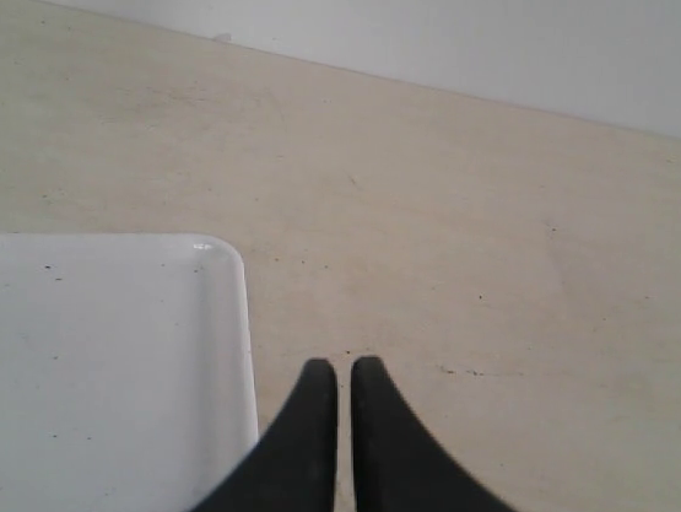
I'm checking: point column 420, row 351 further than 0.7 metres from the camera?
No.

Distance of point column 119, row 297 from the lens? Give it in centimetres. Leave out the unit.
35.2

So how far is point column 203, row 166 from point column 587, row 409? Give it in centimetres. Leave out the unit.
31.7

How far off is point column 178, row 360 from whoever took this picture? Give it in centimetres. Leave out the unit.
32.4

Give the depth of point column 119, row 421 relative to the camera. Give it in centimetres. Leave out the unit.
29.2

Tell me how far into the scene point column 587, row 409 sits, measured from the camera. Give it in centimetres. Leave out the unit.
34.2

